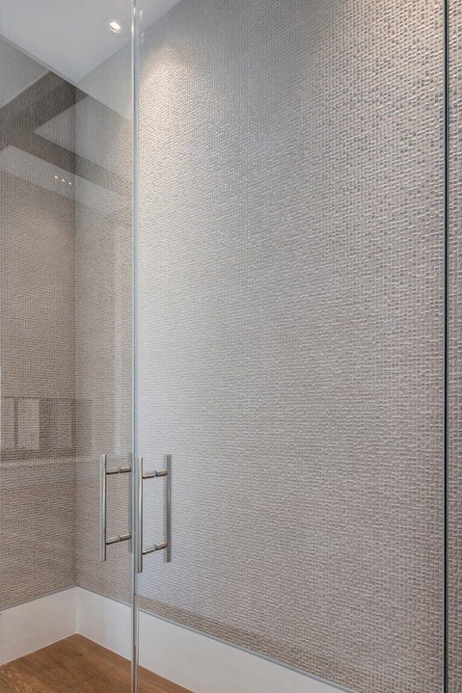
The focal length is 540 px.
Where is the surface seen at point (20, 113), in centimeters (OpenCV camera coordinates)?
(-75, -84, 196)

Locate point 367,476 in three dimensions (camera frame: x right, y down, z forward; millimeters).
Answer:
(343, 326, 1354)

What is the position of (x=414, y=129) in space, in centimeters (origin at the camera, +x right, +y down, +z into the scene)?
(44, -52, 130)

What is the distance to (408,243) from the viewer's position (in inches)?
51.9

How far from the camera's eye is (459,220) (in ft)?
4.41

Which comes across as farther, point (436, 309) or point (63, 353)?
point (63, 353)

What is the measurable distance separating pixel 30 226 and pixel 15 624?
1.39m

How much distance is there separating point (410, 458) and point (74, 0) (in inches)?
67.3

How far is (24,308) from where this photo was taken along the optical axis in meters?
1.93

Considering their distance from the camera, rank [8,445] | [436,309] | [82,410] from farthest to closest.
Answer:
[8,445] → [82,410] → [436,309]

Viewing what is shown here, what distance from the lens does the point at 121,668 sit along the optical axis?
4.82 feet

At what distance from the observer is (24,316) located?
1932 mm

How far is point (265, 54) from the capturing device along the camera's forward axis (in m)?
1.39

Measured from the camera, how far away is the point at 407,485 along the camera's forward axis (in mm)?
1332

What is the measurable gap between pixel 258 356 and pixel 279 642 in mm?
716

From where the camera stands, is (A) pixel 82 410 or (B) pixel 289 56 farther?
(A) pixel 82 410

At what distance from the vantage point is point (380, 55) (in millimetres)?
1342

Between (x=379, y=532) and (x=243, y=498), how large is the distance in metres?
0.35

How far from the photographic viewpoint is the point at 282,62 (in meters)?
1.38

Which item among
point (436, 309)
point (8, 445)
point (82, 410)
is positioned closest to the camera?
point (436, 309)

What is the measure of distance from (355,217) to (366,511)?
2.42ft

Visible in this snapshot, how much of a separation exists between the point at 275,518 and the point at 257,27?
1257 mm

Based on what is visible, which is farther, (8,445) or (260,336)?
(8,445)
